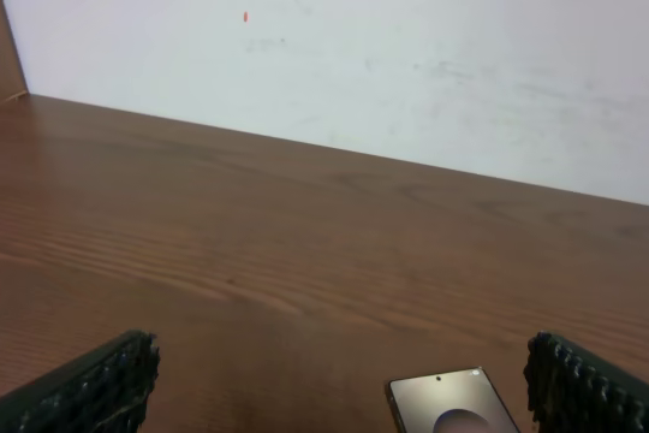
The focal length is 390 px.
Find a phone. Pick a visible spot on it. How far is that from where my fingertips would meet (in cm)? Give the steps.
Where the fingertips would meet: at (341, 355), depth ≈ 9.5 cm
Phone: at (447, 402), depth ≈ 26.1 cm
Forward = object depth - fingertip depth = 26.1 - 9.5 = 16.6 cm
Right of the fingertips ≈ 7.0 cm
Down from the fingertips ≈ 9.1 cm
Distance = √(forward² + right² + down²) = √(16.6² + 7.0² + 9.1²) = 20.2 cm
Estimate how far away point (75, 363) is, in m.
0.074
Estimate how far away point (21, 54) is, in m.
0.596
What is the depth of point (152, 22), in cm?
55.5
